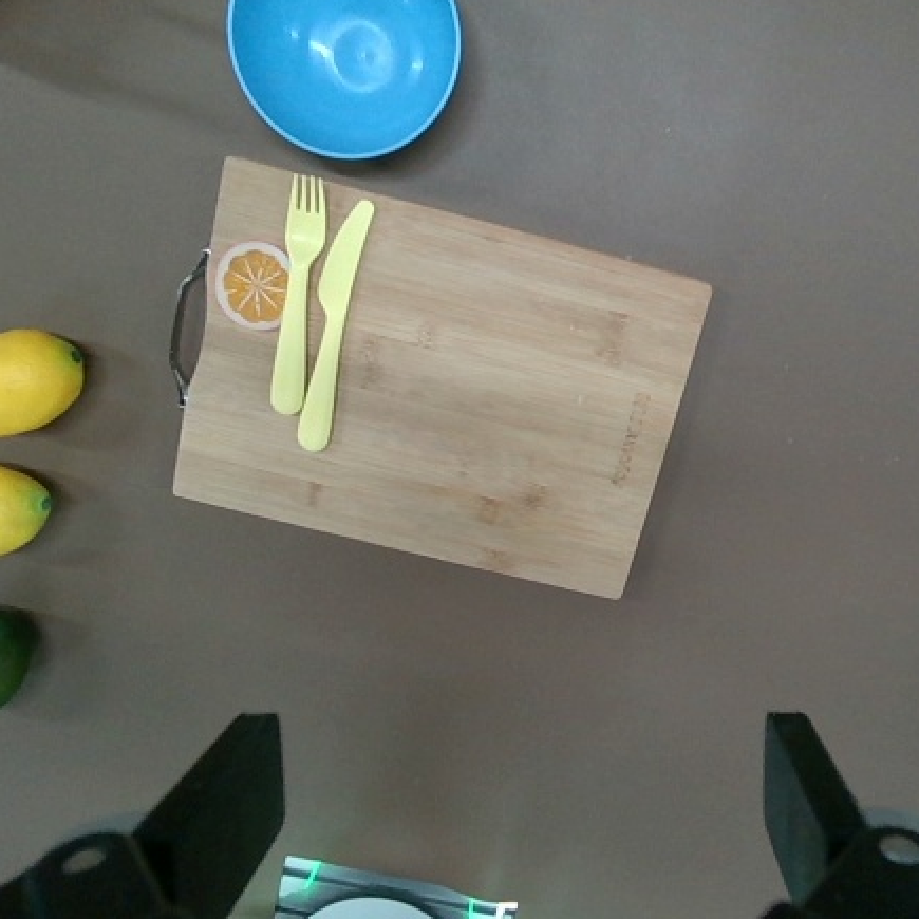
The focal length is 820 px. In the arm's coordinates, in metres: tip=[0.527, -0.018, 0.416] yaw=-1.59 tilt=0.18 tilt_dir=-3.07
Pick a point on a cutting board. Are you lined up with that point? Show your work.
Cutting board: at (516, 360)
Where the gripper would land: (551, 353)
Error right in the image ~ -0.025 m
Error up in the image ~ -0.003 m
Image right, in the arm's axes = (cos(yaw), sin(yaw)) = (cos(-1.59), sin(-1.59)) = (-0.019, -1.000)
Image up, in the arm's axes = (-sin(yaw), cos(yaw)) = (1.000, -0.019)
Move = error right * image right + error up * image up = -0.025 * (-0.019, -1.000) + (-0.003) * (1.000, -0.019) = (-0.003, 0.025) m
Goal = tip + move = (0.527, -0.018) + (-0.003, 0.025) = (0.524, 0.007) m
Distance to move = sqrt((-0.003)**2 + 0.025**2) = 0.025 m
Lined up (within 0.02 m)? 0.025 >= 0.02, so no
